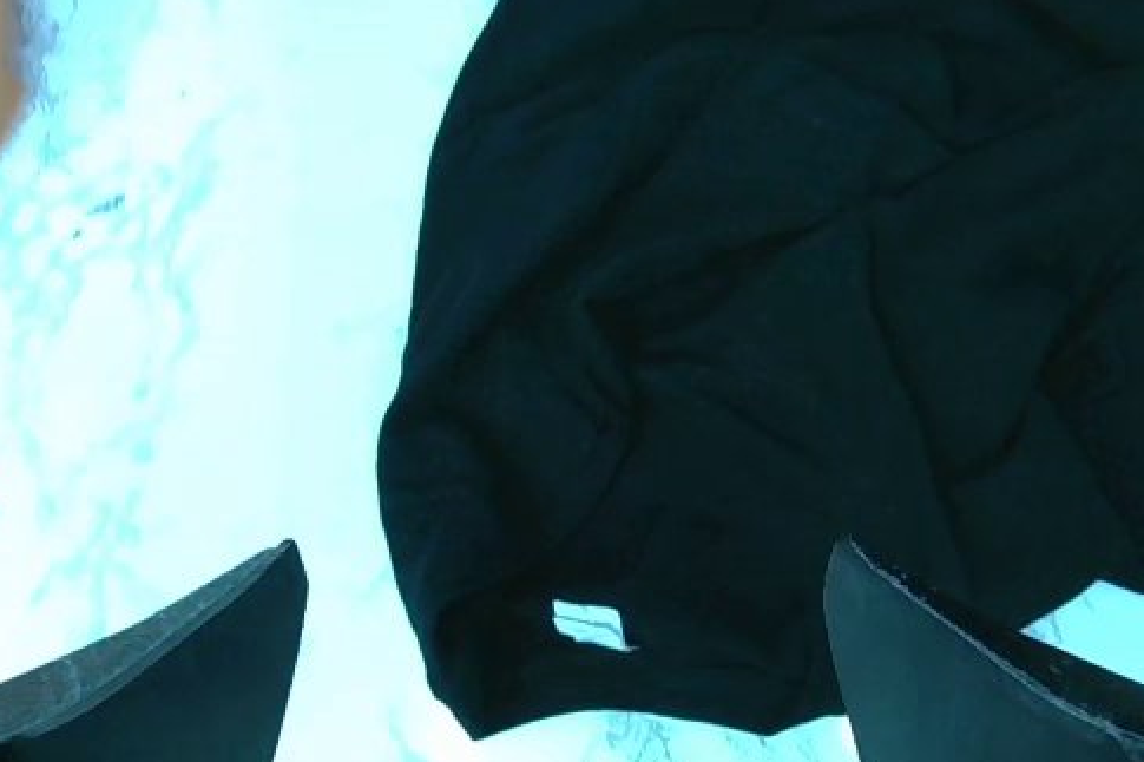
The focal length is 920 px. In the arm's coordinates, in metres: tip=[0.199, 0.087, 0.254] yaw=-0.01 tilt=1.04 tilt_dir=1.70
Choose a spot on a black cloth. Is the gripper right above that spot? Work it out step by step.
Black cloth: pixel (864, 213)
Spot straight below the gripper: (700, 582)
Gap right in the image: about 0.070 m
Gap up in the image: about 0.144 m
Image right, in the arm's axes = (cos(yaw), sin(yaw)) = (cos(-0.01), sin(-0.01)) = (1.000, -0.010)
Image up, in the arm's axes = (-sin(yaw), cos(yaw)) = (0.010, 1.000)
Move = gap right * image right + gap up * image up = 0.070 * (1.000, -0.010) + 0.144 * (0.010, 1.000) = (0.071, 0.143) m
Target = tip + move = (0.199, 0.087) + (0.071, 0.143) = (0.270, 0.230) m
Length of the move = sqrt(0.071^2 + 0.143^2) = 0.160 m
Lined up (within 0.02 m)? 0.160 >= 0.02, so no
